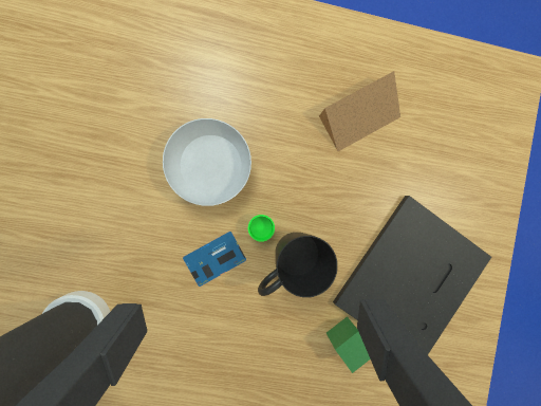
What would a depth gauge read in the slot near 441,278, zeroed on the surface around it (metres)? 0.004m
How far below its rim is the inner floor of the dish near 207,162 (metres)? 0.029m
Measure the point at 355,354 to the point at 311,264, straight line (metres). 0.140m
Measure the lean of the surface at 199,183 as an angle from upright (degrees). 90°
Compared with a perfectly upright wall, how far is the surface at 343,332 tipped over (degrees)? 0°
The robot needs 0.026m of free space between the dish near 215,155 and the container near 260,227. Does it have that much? Yes
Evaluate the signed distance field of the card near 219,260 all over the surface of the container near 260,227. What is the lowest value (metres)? 0.026m
